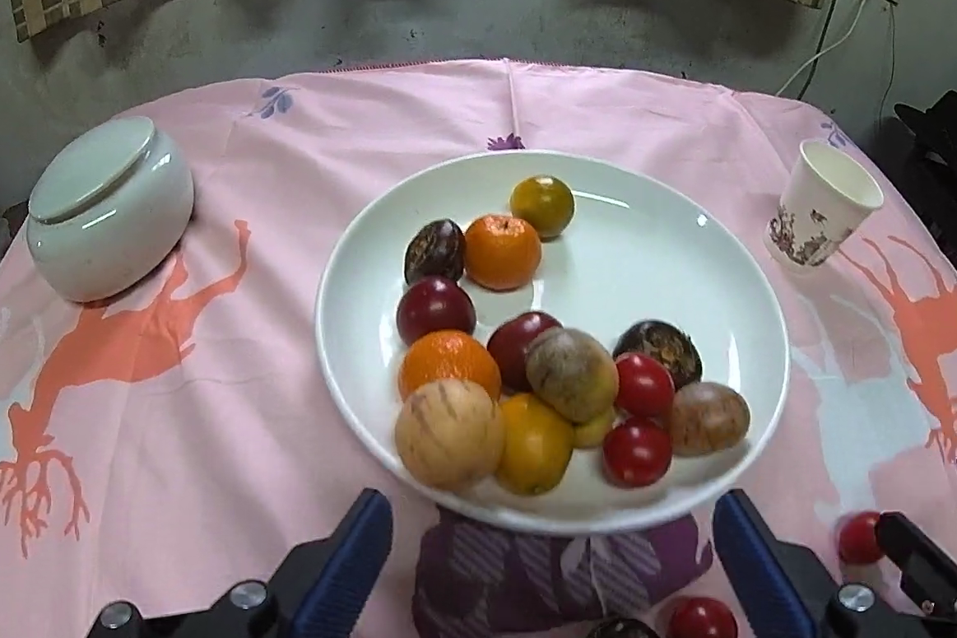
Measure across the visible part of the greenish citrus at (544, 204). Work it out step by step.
Physical size ≈ 4.0 cm
Edges: (519, 182), (568, 224)
Apparent size = √((568 − 519)² + (224 − 182)²) = 65 px
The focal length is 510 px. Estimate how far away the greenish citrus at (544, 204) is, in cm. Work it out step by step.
Distance = focal length × physical size / apparent size = 510 × 4.0 / 65 = 31.4 cm
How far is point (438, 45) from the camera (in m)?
0.79
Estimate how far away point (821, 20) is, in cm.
80.7
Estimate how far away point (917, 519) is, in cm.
24.3
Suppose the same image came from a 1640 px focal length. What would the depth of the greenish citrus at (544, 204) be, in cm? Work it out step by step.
Distance = focal length × physical size / apparent size = 1640 × 4.0 / 65 = 100.9 cm
